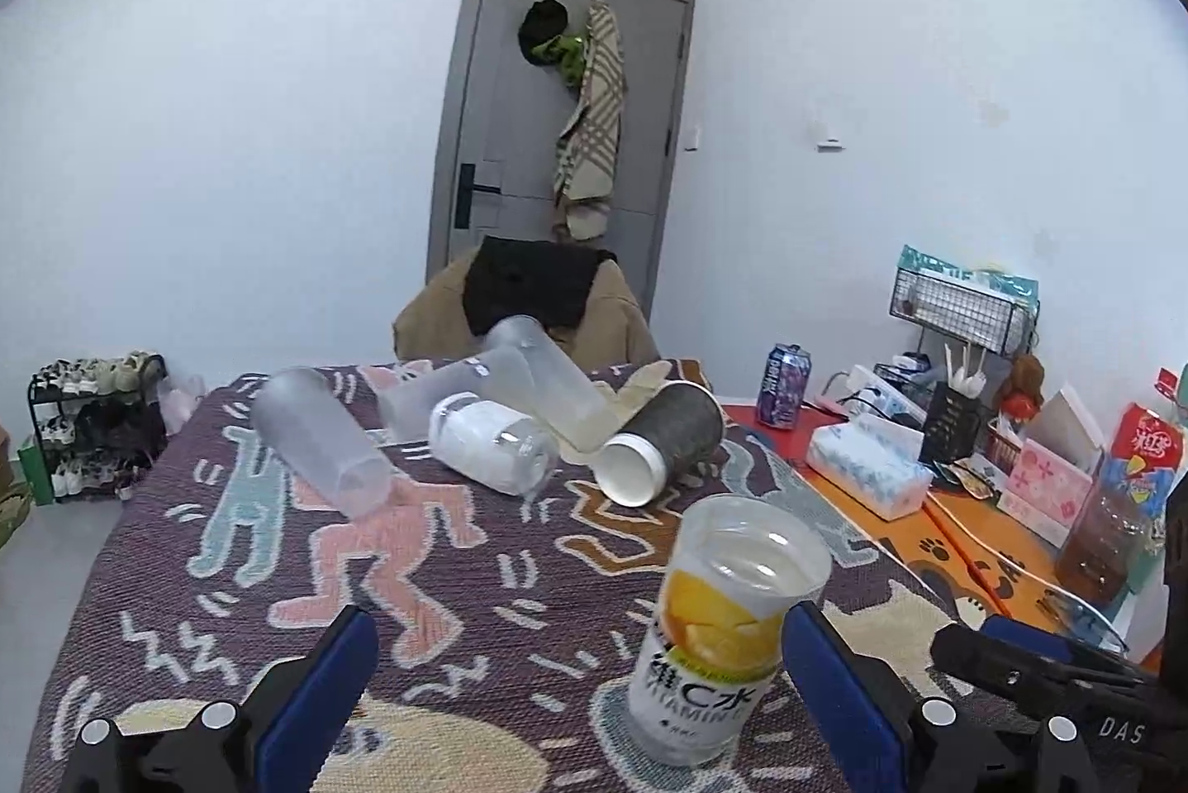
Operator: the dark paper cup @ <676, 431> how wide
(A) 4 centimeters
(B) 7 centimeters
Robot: B
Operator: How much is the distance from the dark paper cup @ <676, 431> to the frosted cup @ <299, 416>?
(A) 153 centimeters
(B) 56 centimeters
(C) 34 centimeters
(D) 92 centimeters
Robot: C
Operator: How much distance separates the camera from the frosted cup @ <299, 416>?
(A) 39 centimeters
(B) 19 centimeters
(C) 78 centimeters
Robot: A
